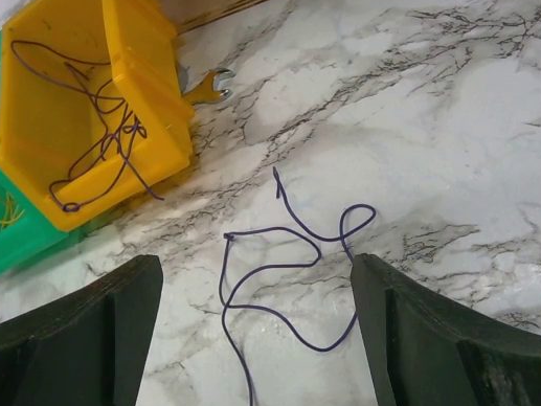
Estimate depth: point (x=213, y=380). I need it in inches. about 10.0 in
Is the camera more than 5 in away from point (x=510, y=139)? yes
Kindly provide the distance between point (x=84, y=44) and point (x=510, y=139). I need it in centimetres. about 34.1 cm
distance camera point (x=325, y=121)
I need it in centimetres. about 27.9 cm
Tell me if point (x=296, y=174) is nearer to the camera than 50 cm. yes
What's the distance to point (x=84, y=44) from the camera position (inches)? about 14.2 in
